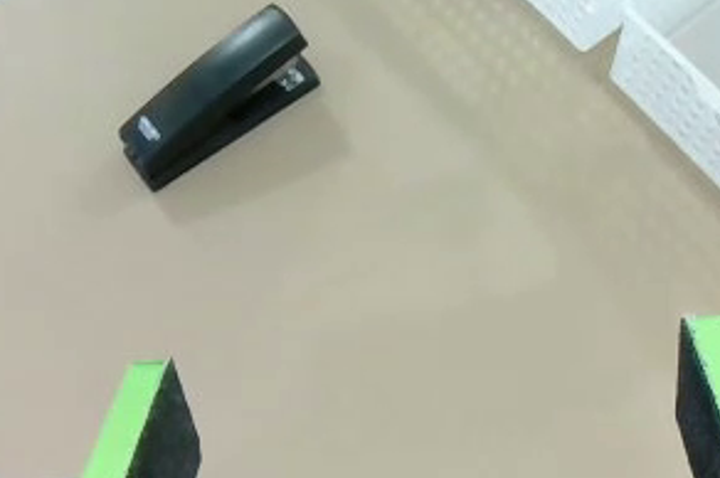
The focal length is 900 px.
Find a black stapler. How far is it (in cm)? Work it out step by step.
Pixel: (252, 75)
Edges: (127, 157), (303, 39)
Size in the image = sqrt((303 - 127)^2 + (157 - 39)^2) = 212 px
Real size ≈ 11.5 cm
Depth = focal length * real size / size in the image = 900 * 11.5 / 212 = 48.8 cm
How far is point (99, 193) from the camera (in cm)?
49.1
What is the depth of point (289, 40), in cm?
48.0
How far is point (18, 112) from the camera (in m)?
0.516
